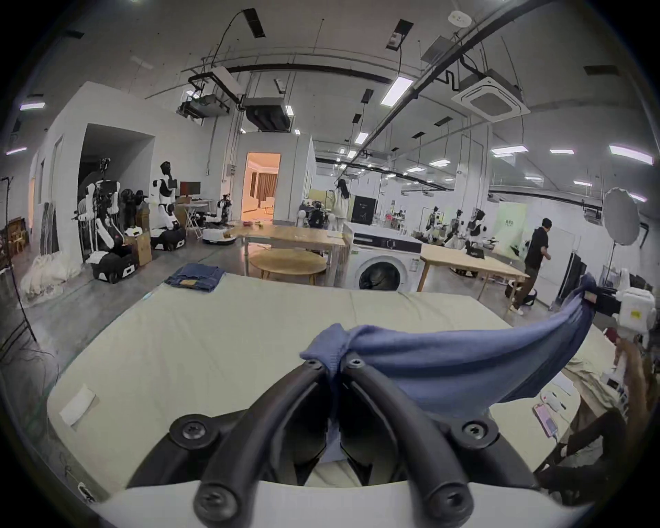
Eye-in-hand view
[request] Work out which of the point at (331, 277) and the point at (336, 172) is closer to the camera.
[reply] The point at (331, 277) is the nearer one.
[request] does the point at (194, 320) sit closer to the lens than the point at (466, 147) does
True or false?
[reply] True
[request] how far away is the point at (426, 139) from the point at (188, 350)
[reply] 35.2 ft or so.
